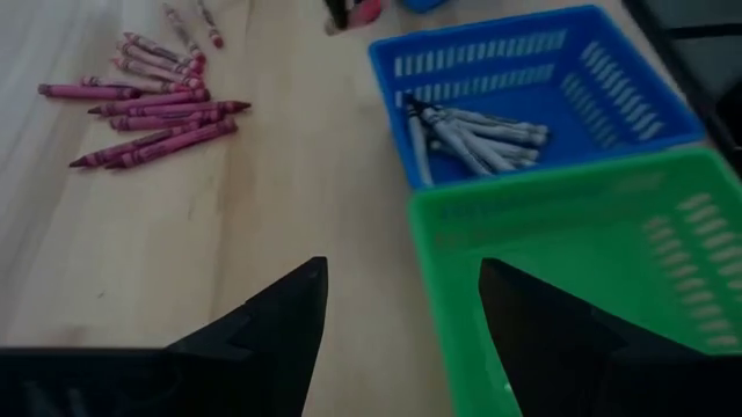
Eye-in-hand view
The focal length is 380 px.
### Work out the vector from the gripper's fingertips to the red-brown crayon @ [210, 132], giving x, y, z in cm along the camera axes x right, y down, z forward.
-12.5, -7.5, 15.5

